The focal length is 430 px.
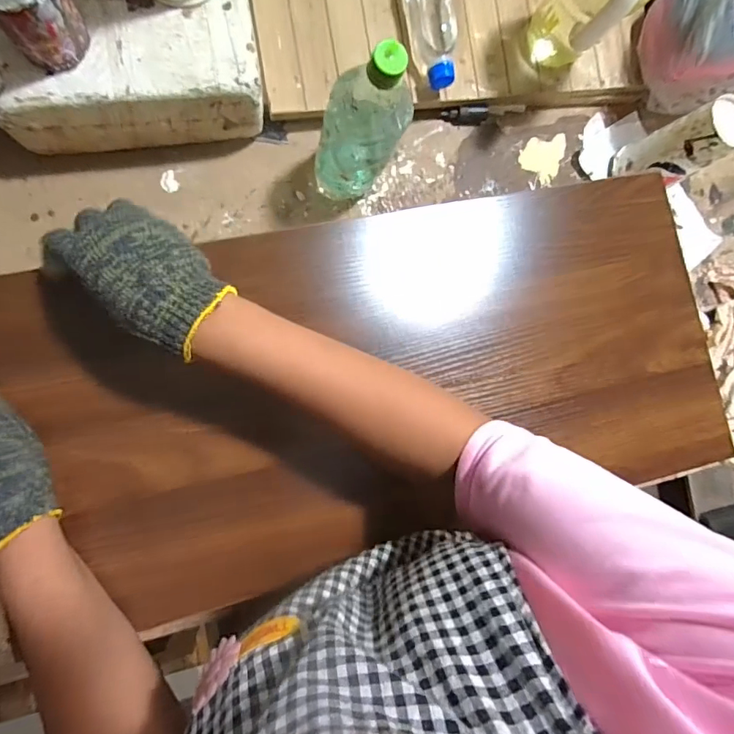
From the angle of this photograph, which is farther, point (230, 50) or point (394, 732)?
point (230, 50)

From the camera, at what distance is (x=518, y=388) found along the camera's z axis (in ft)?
1.46

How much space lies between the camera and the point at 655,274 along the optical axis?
0.50 metres

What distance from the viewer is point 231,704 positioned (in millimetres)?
229

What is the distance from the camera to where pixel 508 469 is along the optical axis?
0.922 ft

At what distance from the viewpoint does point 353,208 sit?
0.54 meters

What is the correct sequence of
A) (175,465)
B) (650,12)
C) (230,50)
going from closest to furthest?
(175,465), (230,50), (650,12)

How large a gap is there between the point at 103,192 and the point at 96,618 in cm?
43.4

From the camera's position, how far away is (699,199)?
67.6 centimetres

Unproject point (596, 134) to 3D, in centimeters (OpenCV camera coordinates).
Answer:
(32.6, -33.5, 63.3)

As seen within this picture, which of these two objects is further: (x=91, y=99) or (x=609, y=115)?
(x=609, y=115)

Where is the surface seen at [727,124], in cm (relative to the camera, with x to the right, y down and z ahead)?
(41.3, -28.2, 52.2)

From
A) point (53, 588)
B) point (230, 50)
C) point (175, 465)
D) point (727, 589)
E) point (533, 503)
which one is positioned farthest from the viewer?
point (230, 50)

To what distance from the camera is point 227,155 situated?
0.51m

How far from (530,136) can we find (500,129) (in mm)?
46

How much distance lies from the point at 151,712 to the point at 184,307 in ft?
1.01

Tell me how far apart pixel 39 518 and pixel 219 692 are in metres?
0.19

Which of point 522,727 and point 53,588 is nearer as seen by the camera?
point 522,727

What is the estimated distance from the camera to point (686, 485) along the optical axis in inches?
57.24

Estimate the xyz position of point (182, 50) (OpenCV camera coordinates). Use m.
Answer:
(-0.184, -0.314, 0.405)

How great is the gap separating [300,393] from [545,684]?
0.670ft

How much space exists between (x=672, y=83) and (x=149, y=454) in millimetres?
757

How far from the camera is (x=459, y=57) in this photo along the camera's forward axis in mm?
546
